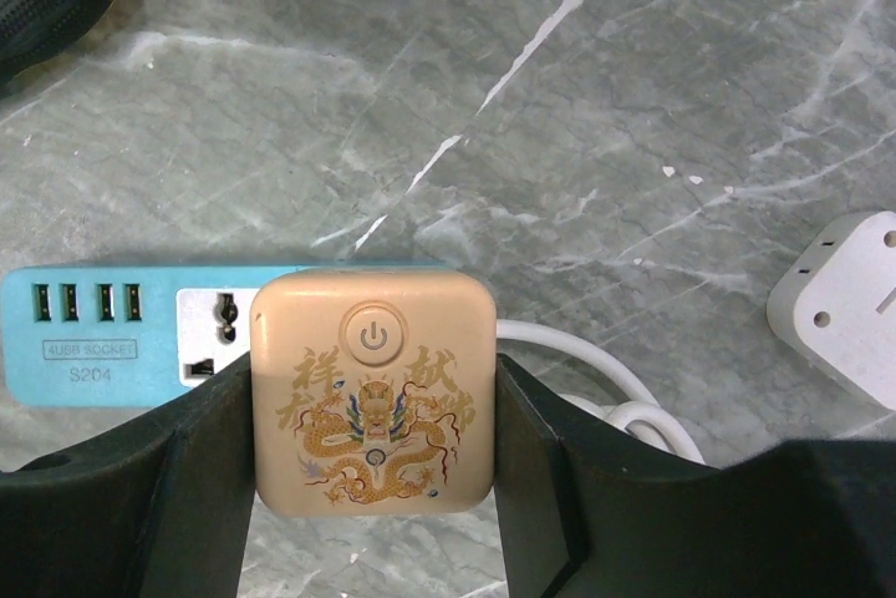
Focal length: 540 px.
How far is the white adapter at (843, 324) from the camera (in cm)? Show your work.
Real size ≈ 6.2 cm
Opposite edges: (843, 217), (843, 385)
Size in the image = 385 - 217 = 168 px
Depth = focal length · real size / size in the image = 540 · 6.2 / 168 = 19.9 cm
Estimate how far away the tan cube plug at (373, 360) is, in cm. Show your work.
Real size ≈ 5.6 cm
Opposite edges: (373, 269), (373, 513)
Size in the image = 513 - 269 = 244 px
Depth = focal length · real size / size in the image = 540 · 5.6 / 244 = 12.4 cm
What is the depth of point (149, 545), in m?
0.080
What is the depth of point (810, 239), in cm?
20.4
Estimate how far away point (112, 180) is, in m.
0.211
